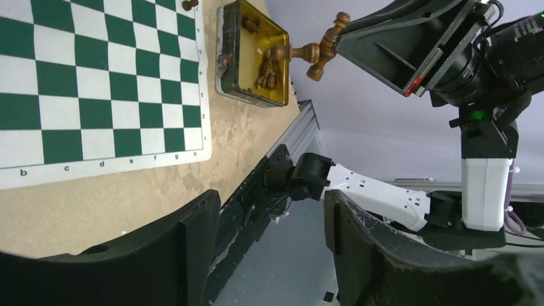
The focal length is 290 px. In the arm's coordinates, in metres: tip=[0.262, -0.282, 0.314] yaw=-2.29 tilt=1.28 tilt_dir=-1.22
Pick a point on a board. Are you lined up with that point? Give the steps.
Board: at (104, 98)
Going straight down, the gripper lands at: (37, 193)
Error right in the picture ≈ 0.051 m
Error up in the picture ≈ 0.119 m
Picture right, in the arm's axes = (cos(yaw), sin(yaw)) = (cos(-2.29), sin(-2.29)) = (-0.659, -0.752)
Picture up, in the arm's axes = (-sin(yaw), cos(yaw)) = (0.752, -0.659)
Move = error right · picture right + error up · picture up = 0.051 · (-0.659, -0.752) + 0.119 · (0.752, -0.659) = (0.056, -0.117) m
Target = tip + move = (0.262, -0.282) + (0.056, -0.117) = (0.318, -0.399) m
Length of the move = √(0.056² + (-0.117)²) = 0.130 m
Lined up (within 0.02 m)? 0.130 ≥ 0.02, so no
